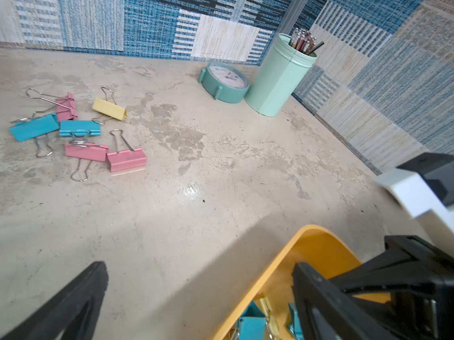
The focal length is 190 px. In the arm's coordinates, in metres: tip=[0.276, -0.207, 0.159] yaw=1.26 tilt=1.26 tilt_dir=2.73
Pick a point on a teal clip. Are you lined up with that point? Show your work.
Teal clip: pixel (29, 128)
Going straight down, the gripper lands at: (156, 318)
Offset right in the picture ≈ -0.199 m
Offset up in the picture ≈ 0.179 m
Picture right, in the arm's axes = (cos(yaw), sin(yaw)) = (cos(1.26), sin(1.26)) = (0.306, 0.952)
Picture up, in the arm's axes = (-sin(yaw), cos(yaw)) = (-0.952, 0.306)
Move = offset right × picture right + offset up × picture up = -0.199 × (0.306, 0.952) + 0.179 × (-0.952, 0.306) = (-0.231, -0.135) m
New position = tip + move = (0.276, -0.207) + (-0.231, -0.135) = (0.045, -0.342) m
Length of the move = √((-0.231)² + (-0.135)²) = 0.268 m
Lined up (within 0.02 m)? 0.268 ≥ 0.02, so no
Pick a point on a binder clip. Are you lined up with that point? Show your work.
Binder clip: pixel (130, 158)
Going straight down, the gripper lands at: (156, 318)
Offset right in the picture ≈ -0.068 m
Offset up in the picture ≈ 0.169 m
Picture right, in the arm's axes = (cos(yaw), sin(yaw)) = (cos(1.26), sin(1.26)) = (0.306, 0.952)
Picture up, in the arm's axes = (-sin(yaw), cos(yaw)) = (-0.952, 0.306)
Move = offset right × picture right + offset up × picture up = -0.068 × (0.306, 0.952) + 0.169 × (-0.952, 0.306) = (-0.182, -0.013) m
New position = tip + move = (0.276, -0.207) + (-0.182, -0.013) = (0.094, -0.220) m
Length of the move = √((-0.182)² + (-0.013)²) = 0.182 m
Lined up (within 0.02 m)? 0.182 ≥ 0.02, so no
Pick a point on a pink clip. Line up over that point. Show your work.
Pink clip: pixel (95, 152)
Going straight down, the gripper lands at: (156, 318)
Offset right in the picture ≈ -0.114 m
Offset up in the picture ≈ 0.166 m
Picture right, in the arm's axes = (cos(yaw), sin(yaw)) = (cos(1.26), sin(1.26)) = (0.306, 0.952)
Picture up, in the arm's axes = (-sin(yaw), cos(yaw)) = (-0.952, 0.306)
Move = offset right × picture right + offset up × picture up = -0.114 × (0.306, 0.952) + 0.166 × (-0.952, 0.306) = (-0.193, -0.058) m
New position = tip + move = (0.276, -0.207) + (-0.193, -0.058) = (0.083, -0.265) m
Length of the move = √((-0.193)² + (-0.058)²) = 0.202 m
Already lined up (within 0.02 m)? 0.202 ≥ 0.02, so no
